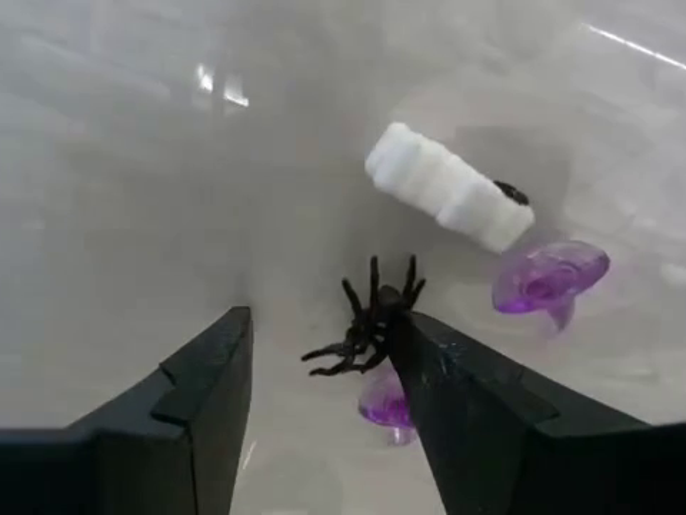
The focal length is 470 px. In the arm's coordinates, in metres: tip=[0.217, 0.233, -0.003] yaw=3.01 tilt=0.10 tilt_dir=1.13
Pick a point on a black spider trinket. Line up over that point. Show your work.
Black spider trinket: pixel (366, 332)
Spot straight below the gripper: (337, 333)
Offset right in the picture ~ 0.006 m
Offset up in the picture ~ 0.001 m
Picture right, in the arm's axes = (cos(yaw), sin(yaw)) = (cos(3.01), sin(3.01)) = (-0.991, 0.131)
Picture up, in the arm's axes = (-sin(yaw), cos(yaw)) = (-0.131, -0.991)
Move = offset right * picture right + offset up * picture up = 0.006 * (-0.991, 0.131) + 0.001 * (-0.131, -0.991) = (-0.006, 0.000) m
New position = tip + move = (0.217, 0.233) + (-0.006, 0.000) = (0.211, 0.233) m
Length of the move = sqrt((-0.006)**2 + 0.000**2) = 0.006 m
Lined up to begin with (within 0.02 m)? 0.006 < 0.02, so yes
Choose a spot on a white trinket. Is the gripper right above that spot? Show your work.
White trinket: pixel (448, 182)
Spot straight below the gripper: (337, 333)
Offset right in the picture ~ 0.017 m
Offset up in the picture ~ 0.040 m
Picture right, in the arm's axes = (cos(yaw), sin(yaw)) = (cos(3.01), sin(3.01)) = (-0.991, 0.131)
Picture up, in the arm's axes = (-sin(yaw), cos(yaw)) = (-0.131, -0.991)
Move = offset right * picture right + offset up * picture up = 0.017 * (-0.991, 0.131) + 0.040 * (-0.131, -0.991) = (-0.022, -0.037) m
New position = tip + move = (0.217, 0.233) + (-0.022, -0.037) = (0.195, 0.196) m
Length of the move = sqrt((-0.022)**2 + (-0.037)**2) = 0.043 m
Lined up (within 0.02 m)? 0.043 >= 0.02, so no
